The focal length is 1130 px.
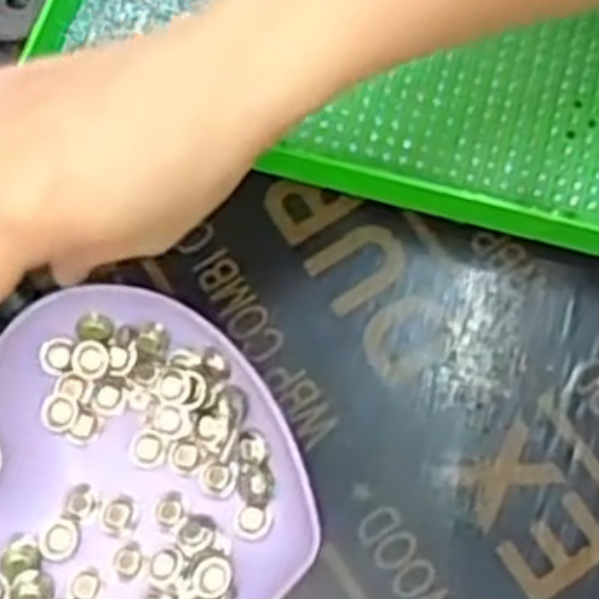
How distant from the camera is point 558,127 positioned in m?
0.45

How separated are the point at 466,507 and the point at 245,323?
111 mm

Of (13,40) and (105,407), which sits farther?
(13,40)

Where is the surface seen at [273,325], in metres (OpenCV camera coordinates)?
(-0.010, 0.010, 0.453)

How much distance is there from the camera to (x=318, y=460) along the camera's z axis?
436mm

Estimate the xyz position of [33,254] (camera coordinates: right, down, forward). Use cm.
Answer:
(-8.5, -1.5, 37.3)

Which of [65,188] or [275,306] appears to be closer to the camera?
[65,188]

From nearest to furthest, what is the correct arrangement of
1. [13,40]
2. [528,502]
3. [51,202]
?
[51,202] → [528,502] → [13,40]

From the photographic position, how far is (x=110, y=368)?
44.6 centimetres

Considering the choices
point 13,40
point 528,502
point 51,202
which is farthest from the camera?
point 13,40

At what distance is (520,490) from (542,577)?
3.2 cm

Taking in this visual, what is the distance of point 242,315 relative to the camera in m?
0.46

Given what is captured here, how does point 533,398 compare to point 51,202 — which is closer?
point 51,202

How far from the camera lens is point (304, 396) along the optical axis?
443 mm

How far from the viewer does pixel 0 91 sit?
0.39 meters

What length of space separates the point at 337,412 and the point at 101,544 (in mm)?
98

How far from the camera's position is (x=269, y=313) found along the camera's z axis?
455 millimetres

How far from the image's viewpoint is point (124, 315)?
1.449 ft

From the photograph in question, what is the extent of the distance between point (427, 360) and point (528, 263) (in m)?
0.06

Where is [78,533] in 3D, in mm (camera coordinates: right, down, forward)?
(-80, 85, 433)

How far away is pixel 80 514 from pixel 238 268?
0.11 m

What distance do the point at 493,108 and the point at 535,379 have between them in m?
0.11

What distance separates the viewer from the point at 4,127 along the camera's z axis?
38.1cm
